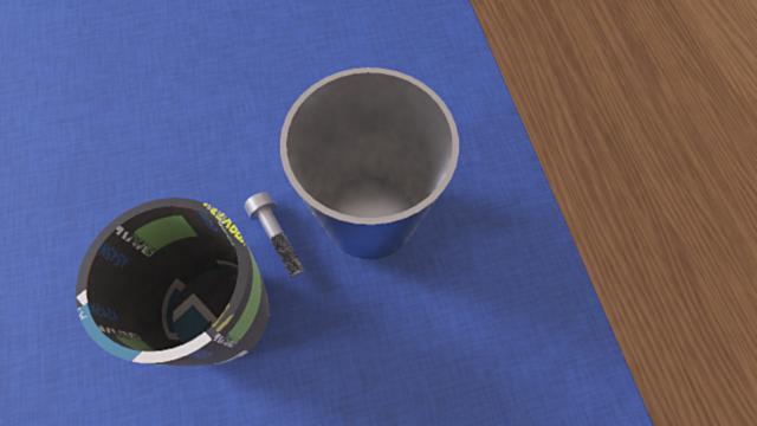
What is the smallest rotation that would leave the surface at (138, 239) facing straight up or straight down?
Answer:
87 degrees.
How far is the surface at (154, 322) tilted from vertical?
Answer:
6 degrees.
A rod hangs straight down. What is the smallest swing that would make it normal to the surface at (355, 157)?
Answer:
82 degrees.
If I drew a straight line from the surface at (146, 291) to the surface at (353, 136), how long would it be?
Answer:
14.6cm.
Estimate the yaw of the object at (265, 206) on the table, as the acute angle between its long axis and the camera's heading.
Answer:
33 degrees.
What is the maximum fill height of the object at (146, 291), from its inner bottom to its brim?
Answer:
8.6cm.
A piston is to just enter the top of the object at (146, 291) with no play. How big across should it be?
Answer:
6.7cm.
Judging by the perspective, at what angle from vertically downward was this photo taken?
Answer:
22 degrees.
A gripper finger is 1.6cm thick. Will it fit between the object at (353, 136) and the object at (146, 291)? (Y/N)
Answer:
Y.
